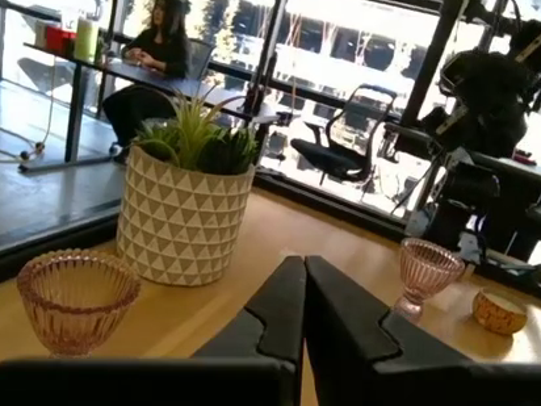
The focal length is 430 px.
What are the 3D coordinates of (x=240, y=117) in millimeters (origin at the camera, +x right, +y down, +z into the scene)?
(-148, -423, 2106)

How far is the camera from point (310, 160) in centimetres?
336.7

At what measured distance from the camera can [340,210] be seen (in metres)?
0.79

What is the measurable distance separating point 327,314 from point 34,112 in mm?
4452

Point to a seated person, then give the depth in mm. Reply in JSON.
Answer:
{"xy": [152, 58], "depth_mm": 3155}

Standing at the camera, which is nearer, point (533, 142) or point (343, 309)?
point (343, 309)

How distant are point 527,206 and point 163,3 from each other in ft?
10.02

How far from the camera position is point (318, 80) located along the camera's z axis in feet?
11.63

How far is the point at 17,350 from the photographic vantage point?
0.30m

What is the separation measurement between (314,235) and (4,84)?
195.75 inches

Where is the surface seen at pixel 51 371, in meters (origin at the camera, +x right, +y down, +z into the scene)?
(-0.018, 0.014, 0.035)

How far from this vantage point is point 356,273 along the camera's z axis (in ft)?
1.91

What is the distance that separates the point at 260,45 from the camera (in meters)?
3.65

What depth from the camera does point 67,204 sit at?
2.51 metres

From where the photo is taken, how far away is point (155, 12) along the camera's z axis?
324.6 cm

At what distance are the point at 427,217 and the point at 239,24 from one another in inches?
130.11

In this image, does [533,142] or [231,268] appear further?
[533,142]

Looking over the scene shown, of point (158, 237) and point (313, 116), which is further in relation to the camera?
point (313, 116)
